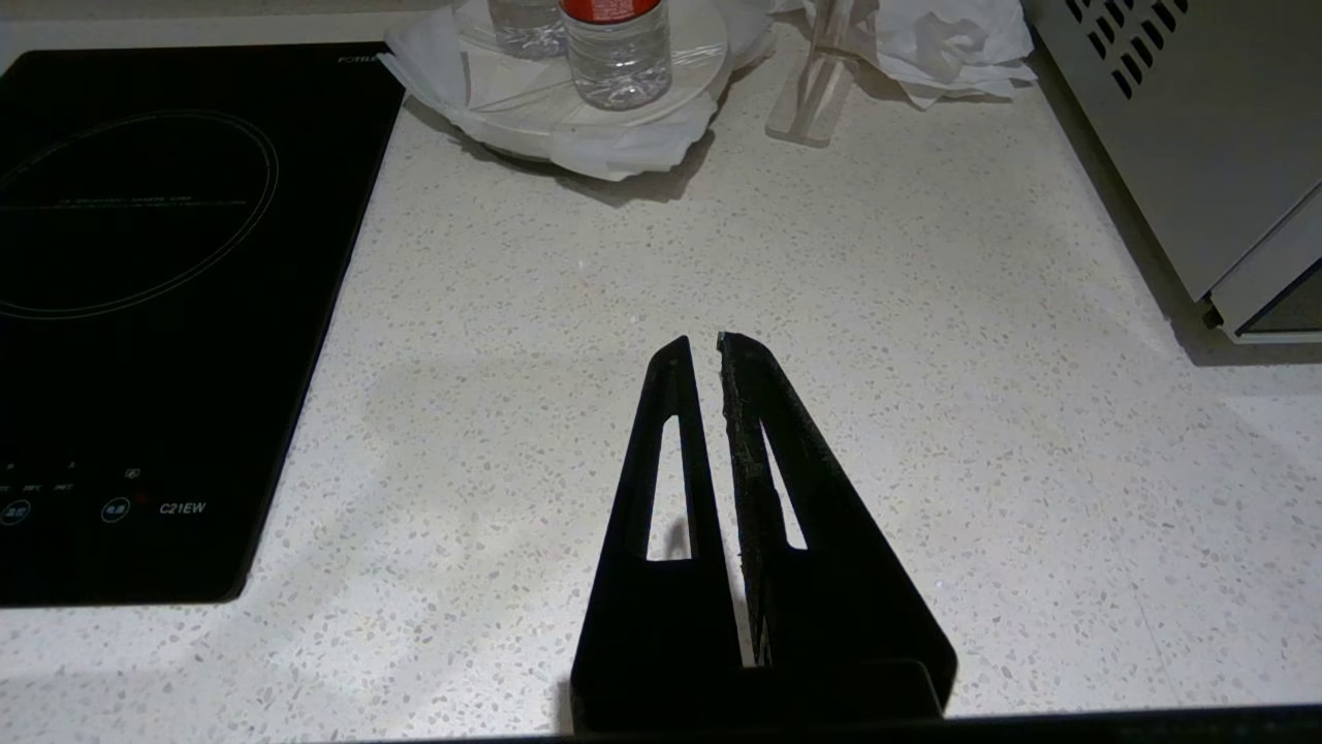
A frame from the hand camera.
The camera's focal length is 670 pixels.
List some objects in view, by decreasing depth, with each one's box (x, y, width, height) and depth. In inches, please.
1. crumpled white tissue: [837, 0, 199, 109], 17.7 in
2. crumpled white tissue: [381, 0, 392, 181], 17.4 in
3. white plate: [457, 0, 273, 137], 16.8 in
4. black induction cooktop: [0, 44, 403, 562], 16.1 in
5. clear plastic bottle: [561, 0, 110, 111], 15.4 in
6. silver toaster oven: [1026, 0, 296, 343], 12.8 in

